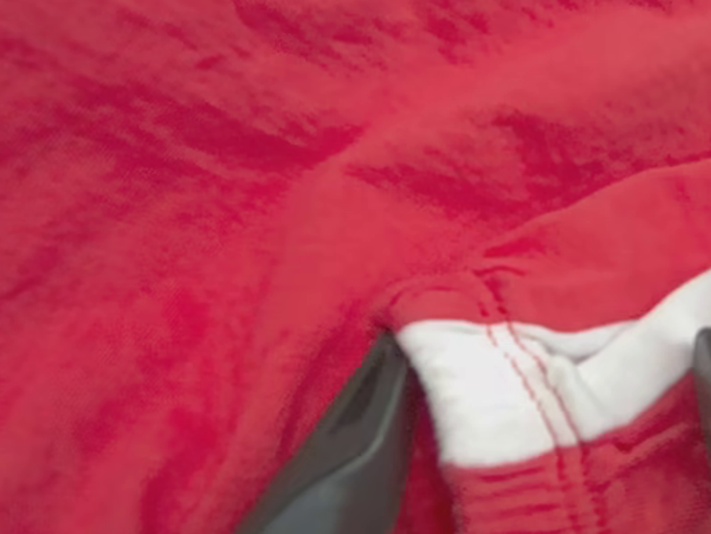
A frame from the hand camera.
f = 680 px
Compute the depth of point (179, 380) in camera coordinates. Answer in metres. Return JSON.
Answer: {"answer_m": 0.117}
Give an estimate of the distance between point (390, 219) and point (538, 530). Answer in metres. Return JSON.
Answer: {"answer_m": 0.062}
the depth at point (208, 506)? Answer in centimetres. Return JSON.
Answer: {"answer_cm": 10.3}
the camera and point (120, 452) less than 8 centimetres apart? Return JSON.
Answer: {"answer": false}
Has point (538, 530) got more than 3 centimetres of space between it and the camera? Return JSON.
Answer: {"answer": true}
